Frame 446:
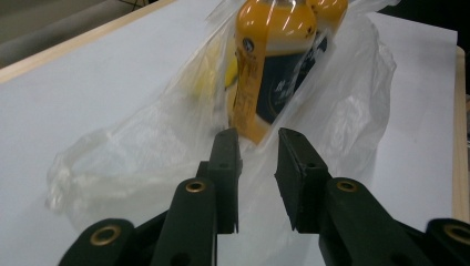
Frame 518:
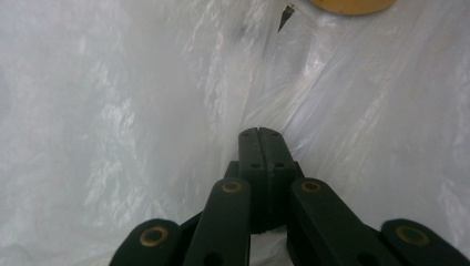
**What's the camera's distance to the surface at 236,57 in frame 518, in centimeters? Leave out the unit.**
12.4

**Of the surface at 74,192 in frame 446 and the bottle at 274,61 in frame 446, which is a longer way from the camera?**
surface at 74,192 in frame 446

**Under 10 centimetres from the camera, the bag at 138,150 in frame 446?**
no

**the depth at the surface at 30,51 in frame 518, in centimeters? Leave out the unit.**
15.1

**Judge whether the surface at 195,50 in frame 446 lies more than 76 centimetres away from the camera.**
no

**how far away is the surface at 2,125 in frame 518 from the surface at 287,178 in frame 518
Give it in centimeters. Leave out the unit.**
16.3

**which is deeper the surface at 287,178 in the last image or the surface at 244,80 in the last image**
surface at 244,80 in the last image

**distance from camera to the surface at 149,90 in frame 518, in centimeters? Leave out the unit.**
12.7

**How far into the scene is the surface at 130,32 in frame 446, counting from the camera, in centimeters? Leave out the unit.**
40.4

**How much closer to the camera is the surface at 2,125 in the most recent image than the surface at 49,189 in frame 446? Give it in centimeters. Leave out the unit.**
7.7

